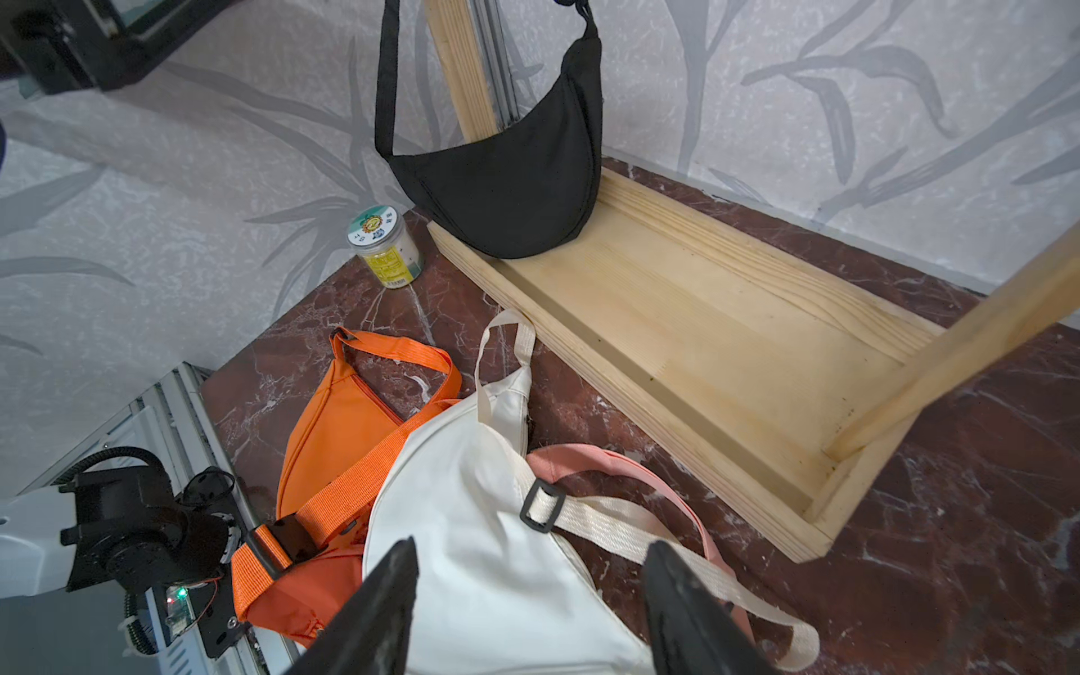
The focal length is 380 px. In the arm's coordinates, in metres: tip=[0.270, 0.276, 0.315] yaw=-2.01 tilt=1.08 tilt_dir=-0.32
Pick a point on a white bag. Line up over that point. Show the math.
White bag: pixel (512, 610)
Going straight down, the gripper lands at: (593, 597)
Offset right in the image ≈ -0.056 m
Offset up in the image ≈ -0.008 m
Image right, in the arm's axes = (cos(yaw), sin(yaw)) = (cos(-2.01), sin(-2.01)) = (-0.425, -0.905)
Image up, in the arm's axes = (-sin(yaw), cos(yaw)) = (0.905, -0.425)
Move = offset right × image right + offset up × image up = -0.056 × (-0.425, -0.905) + (-0.008) × (0.905, -0.425) = (0.017, 0.054) m
New position = tip + move = (0.270, 0.276) + (0.017, 0.054) = (0.287, 0.330) m
Length of the move = √(0.017² + 0.054²) = 0.057 m
Already lined up (within 0.02 m)? 0.057 ≥ 0.02, so no
